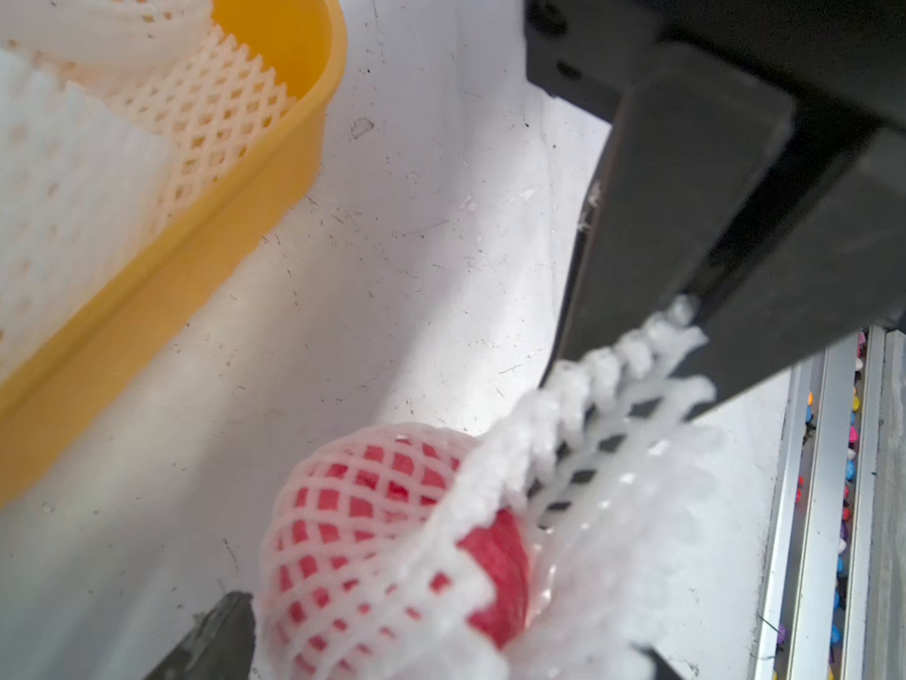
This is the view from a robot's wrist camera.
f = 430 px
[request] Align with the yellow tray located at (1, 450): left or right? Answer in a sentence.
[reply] In the photo, the yellow tray located at (1, 450) is found to the left of the gripper.
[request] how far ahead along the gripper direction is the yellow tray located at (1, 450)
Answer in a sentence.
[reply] Looking down the gripper's axis, the fingertips are behind the yellow tray located at (1, 450) by 3.6 cm.
